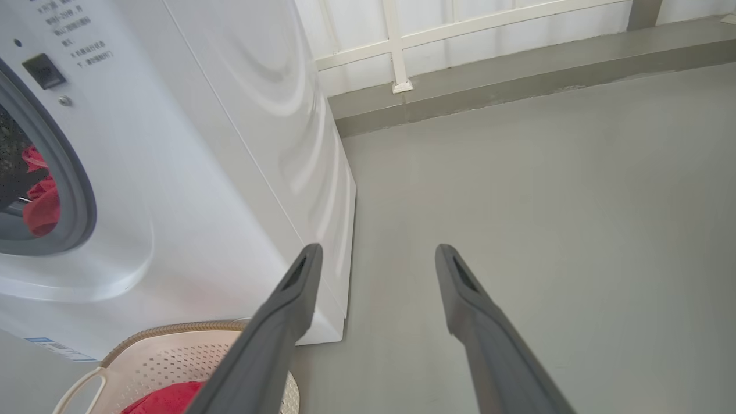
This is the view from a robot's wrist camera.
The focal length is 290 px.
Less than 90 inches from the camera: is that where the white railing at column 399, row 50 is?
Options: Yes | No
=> Yes
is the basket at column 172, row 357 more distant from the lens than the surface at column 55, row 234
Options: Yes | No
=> Yes
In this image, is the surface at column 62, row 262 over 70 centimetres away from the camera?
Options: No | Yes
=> No
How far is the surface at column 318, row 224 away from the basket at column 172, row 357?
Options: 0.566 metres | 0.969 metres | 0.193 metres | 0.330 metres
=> 0.330 metres
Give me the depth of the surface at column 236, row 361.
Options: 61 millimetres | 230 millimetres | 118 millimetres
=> 61 millimetres
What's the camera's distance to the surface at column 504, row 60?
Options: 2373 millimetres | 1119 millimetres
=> 1119 millimetres
